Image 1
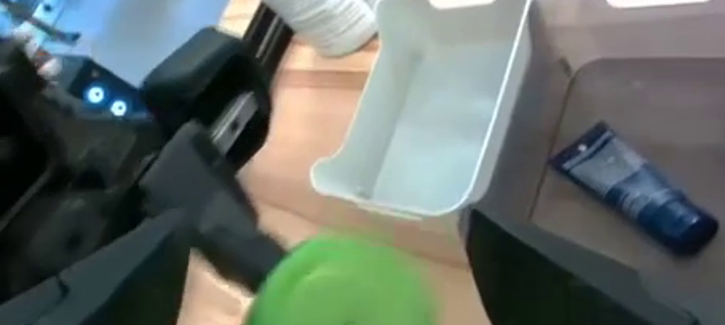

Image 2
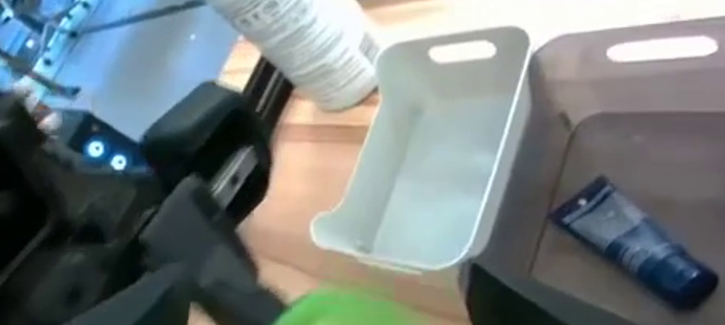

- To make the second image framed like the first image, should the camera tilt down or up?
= down
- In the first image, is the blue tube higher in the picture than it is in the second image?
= yes
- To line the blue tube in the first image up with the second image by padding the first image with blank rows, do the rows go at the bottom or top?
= top
